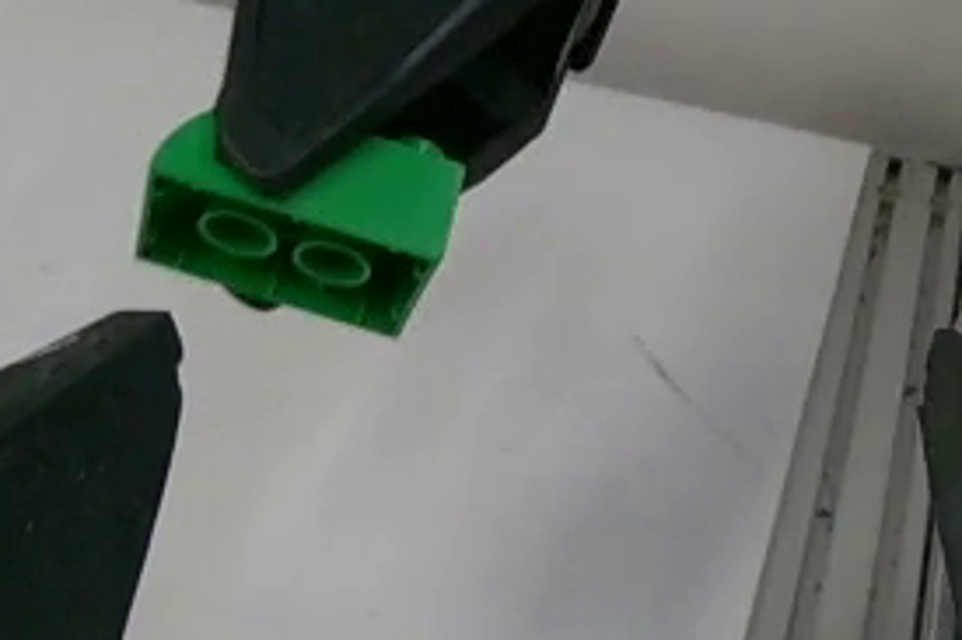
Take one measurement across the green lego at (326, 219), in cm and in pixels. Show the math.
Physical size ≈ 4.6 cm
Edge pixels: (152, 177), (441, 247)
Size in pixels = √((441 − 152)² + (247 − 177)²) = 297 px
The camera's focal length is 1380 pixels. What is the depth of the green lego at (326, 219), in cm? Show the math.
Depth = focal length × physical size / size in pixels = 1380 × 4.6 / 297 = 21.4 cm
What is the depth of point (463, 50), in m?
0.229
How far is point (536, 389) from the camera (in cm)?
62.3
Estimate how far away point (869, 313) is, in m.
0.698
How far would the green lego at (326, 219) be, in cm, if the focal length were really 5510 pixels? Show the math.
Depth = focal length × physical size / size in pixels = 5510 × 4.6 / 297 = 85.3 cm
